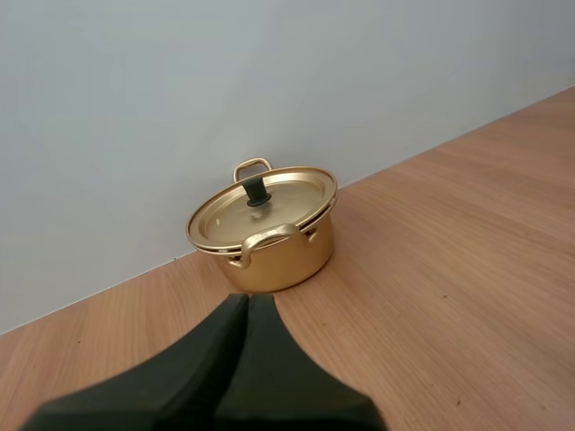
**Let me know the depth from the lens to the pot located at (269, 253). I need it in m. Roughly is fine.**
0.33 meters

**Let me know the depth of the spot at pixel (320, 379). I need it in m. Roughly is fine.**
0.06 meters

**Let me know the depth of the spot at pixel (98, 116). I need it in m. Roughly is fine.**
0.41 meters

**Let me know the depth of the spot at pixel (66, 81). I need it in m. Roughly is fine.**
0.39 meters

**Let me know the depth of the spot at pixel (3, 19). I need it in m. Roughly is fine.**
0.35 meters

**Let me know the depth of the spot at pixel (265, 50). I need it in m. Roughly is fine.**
0.44 meters

